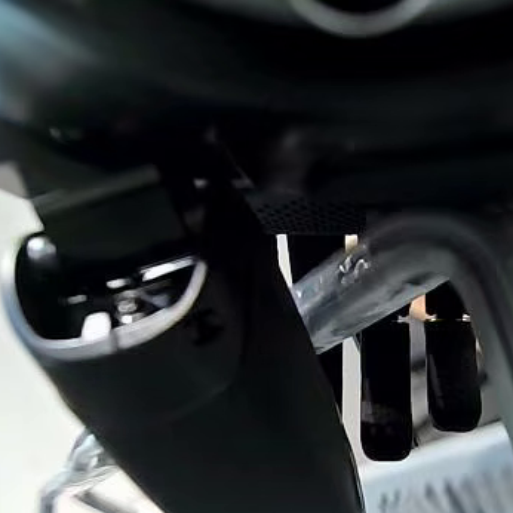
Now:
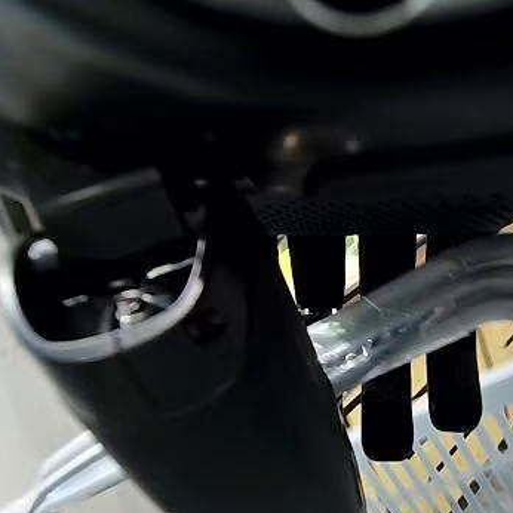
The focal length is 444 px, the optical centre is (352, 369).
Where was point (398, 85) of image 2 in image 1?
on the gripper
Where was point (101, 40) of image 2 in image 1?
on the gripper
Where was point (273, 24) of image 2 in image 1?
on the gripper
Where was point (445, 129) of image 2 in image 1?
on the gripper
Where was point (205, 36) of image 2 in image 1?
on the gripper
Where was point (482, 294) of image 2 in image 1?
moved
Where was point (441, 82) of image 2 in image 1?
on the gripper
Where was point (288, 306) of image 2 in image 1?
on the gripper
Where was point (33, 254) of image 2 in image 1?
on the gripper
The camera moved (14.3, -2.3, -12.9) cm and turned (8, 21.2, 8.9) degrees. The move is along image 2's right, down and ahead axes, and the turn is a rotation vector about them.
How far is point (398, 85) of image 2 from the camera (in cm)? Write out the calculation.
Match in image 1: it moves with the camera, so can't triangulate
Depth by eye ≈ 4.9 cm
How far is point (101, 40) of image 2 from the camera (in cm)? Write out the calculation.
Match in image 1: it moves with the camera, so can't triangulate
Depth by eye ≈ 4.3 cm
